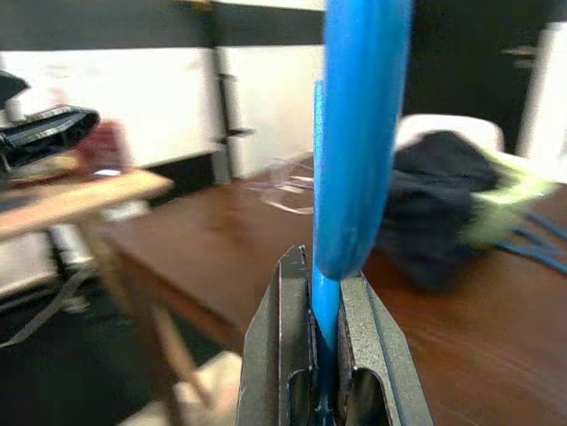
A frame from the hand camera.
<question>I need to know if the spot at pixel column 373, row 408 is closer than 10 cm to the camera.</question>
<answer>yes</answer>
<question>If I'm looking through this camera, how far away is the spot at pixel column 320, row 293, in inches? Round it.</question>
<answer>~3 in</answer>
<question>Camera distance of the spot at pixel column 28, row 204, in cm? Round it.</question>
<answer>~95 cm</answer>
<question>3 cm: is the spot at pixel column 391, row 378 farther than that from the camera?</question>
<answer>yes</answer>
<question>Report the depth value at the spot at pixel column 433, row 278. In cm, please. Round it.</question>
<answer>~39 cm</answer>
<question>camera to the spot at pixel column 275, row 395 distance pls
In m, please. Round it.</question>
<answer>~0.06 m</answer>
